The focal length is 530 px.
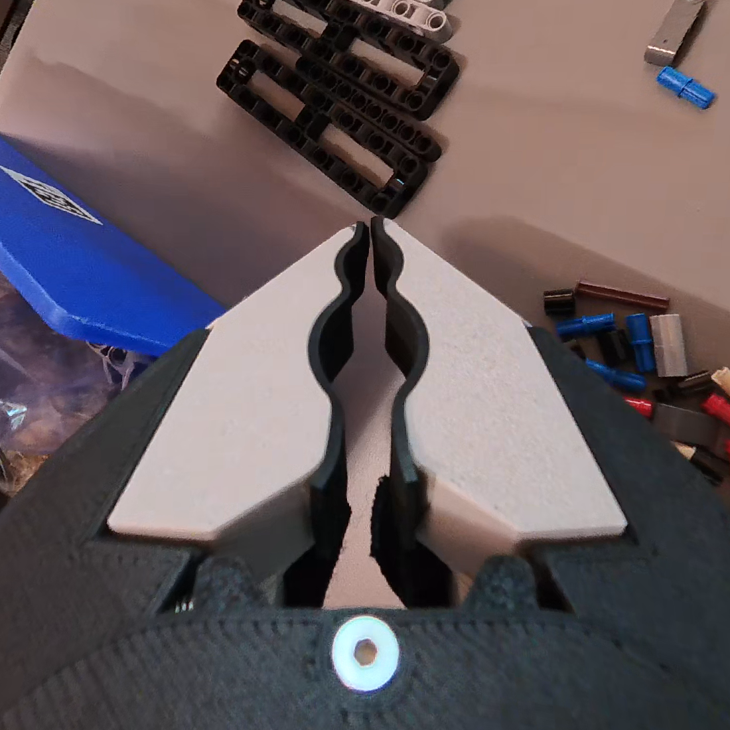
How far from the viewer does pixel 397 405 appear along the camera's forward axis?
82 mm

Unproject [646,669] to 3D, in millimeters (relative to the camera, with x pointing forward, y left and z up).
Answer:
(53, -25, -26)

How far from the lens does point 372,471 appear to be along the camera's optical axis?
18.3cm

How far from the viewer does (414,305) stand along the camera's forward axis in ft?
0.327

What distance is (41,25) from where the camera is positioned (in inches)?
10.90

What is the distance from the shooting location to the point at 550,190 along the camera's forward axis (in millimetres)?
158

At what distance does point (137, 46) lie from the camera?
24.2 cm

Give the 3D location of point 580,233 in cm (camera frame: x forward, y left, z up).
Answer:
(15.5, -6.4, 4.1)

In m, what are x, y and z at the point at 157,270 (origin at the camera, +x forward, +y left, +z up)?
(0.198, 0.078, 0.038)

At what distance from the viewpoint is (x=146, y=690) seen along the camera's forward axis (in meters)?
0.052

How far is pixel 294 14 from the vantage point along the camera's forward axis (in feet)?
0.661

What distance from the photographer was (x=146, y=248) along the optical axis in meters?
0.233
